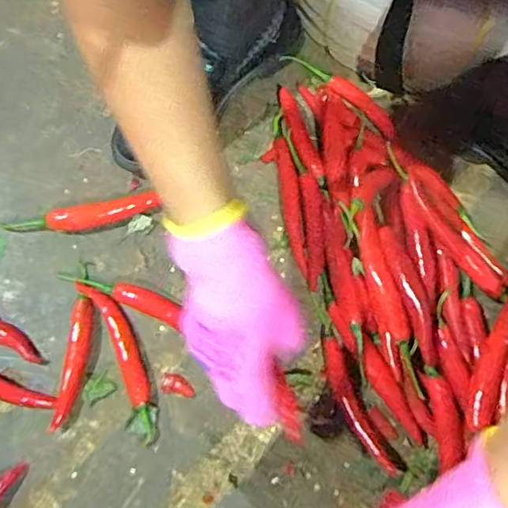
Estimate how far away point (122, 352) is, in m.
0.50
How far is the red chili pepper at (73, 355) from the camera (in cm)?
51.1
